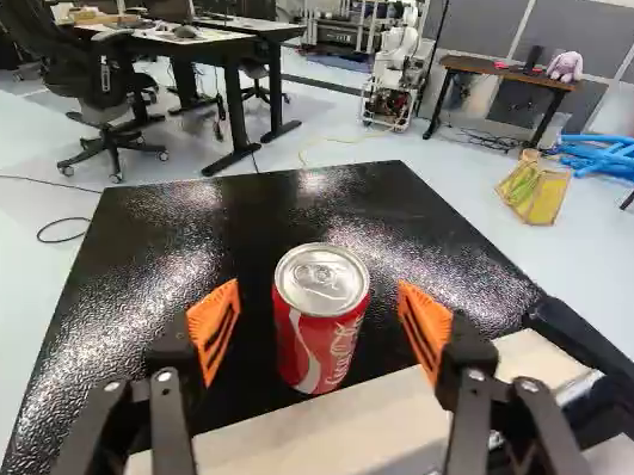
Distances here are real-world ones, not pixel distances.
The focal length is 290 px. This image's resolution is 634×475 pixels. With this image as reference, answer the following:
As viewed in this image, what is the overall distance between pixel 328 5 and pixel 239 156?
15.393 feet

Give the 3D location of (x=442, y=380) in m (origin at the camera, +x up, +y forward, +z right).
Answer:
(-0.065, 0.129, 0.057)

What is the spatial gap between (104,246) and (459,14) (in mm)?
3270

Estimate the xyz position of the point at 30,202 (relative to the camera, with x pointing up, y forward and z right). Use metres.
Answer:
(0.195, 1.567, -1.592)

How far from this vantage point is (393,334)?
0.252m

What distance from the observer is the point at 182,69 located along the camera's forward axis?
282.8 centimetres

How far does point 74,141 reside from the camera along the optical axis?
7.007 ft

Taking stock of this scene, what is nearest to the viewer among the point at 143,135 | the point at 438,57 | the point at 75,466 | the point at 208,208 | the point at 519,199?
the point at 75,466

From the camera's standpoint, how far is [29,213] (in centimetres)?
149.9

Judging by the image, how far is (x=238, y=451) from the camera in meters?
0.181

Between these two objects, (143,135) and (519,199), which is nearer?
(519,199)

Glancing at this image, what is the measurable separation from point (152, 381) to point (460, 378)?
0.124 metres

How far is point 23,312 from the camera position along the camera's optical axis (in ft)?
3.502

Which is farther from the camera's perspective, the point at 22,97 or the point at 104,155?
the point at 22,97

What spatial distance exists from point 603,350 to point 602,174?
3214mm

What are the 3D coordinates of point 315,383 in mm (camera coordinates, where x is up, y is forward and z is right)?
(-100, 195, -1)

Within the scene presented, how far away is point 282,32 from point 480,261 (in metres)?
2.032

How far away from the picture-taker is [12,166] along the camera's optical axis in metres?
1.823

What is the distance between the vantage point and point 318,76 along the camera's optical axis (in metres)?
3.668

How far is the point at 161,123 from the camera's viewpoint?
2512 mm

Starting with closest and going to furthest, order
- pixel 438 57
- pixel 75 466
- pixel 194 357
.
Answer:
pixel 75 466 < pixel 194 357 < pixel 438 57

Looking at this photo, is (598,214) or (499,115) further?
(499,115)

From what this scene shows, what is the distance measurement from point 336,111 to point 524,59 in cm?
174.4
